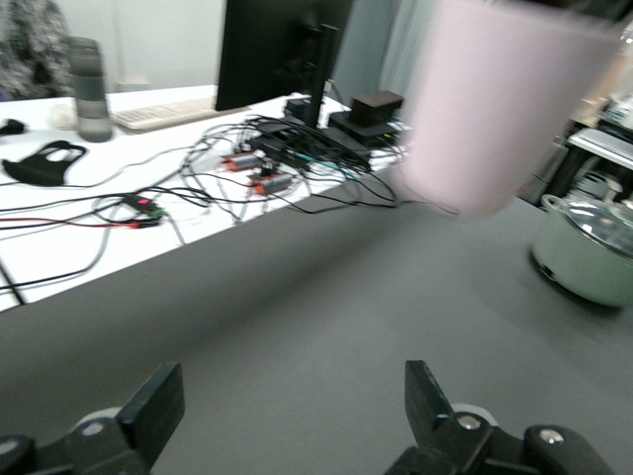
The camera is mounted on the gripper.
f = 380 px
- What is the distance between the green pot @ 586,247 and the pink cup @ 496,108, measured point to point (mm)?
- 773 millimeters
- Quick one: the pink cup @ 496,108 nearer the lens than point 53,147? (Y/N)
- Y
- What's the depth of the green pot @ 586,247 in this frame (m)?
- 0.765 meters
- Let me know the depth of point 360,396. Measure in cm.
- 53.1 centimeters
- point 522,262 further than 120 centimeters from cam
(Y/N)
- N
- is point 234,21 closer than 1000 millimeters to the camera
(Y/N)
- Y
